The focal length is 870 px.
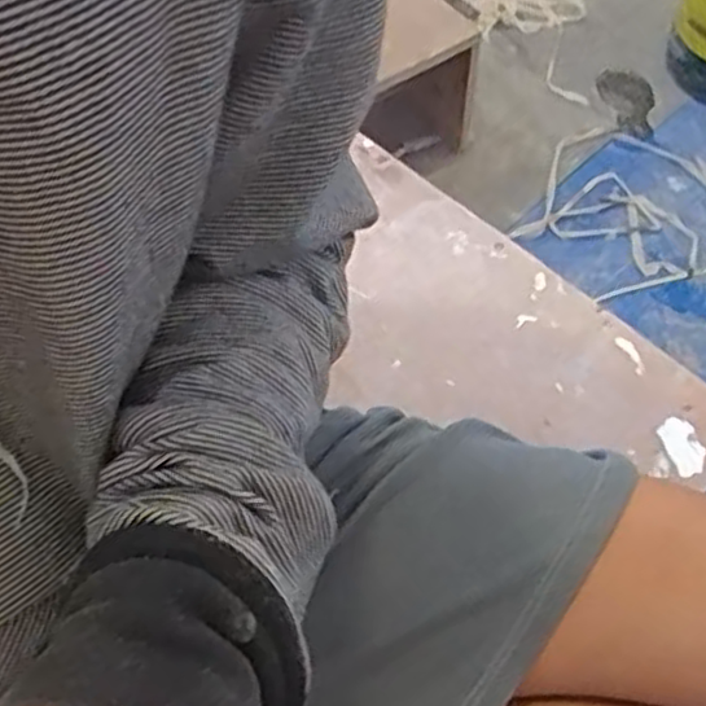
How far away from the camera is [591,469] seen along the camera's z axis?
43.2 cm

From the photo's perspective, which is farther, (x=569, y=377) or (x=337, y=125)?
(x=569, y=377)

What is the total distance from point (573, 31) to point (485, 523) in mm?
1457

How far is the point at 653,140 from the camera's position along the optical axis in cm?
150.7

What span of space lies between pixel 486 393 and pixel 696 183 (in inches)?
40.44

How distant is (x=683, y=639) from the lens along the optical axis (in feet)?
1.239

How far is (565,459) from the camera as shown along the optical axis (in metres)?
0.439

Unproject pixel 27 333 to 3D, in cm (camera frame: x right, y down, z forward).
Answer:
(-10.1, -0.5, 27.5)

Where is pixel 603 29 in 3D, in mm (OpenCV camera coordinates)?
(454, -582, 1604)

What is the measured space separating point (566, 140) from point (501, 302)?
995mm

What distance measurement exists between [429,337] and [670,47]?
1.166m

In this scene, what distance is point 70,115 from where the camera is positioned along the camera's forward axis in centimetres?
22.4

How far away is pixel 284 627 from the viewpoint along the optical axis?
256mm

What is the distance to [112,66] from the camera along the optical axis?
0.738 feet

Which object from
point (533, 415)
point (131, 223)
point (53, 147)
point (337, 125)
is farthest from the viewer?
point (533, 415)

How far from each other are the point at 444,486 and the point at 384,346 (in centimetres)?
21.0

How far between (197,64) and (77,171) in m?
0.045

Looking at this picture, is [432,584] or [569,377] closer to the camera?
[432,584]

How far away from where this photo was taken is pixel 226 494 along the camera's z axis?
0.270 m

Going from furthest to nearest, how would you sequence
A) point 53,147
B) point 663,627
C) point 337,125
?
1. point 663,627
2. point 337,125
3. point 53,147

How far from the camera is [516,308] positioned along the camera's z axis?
2.076 feet

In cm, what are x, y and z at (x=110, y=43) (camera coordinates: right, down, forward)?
(-5.9, -7.5, 22.3)

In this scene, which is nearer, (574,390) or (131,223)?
(131,223)
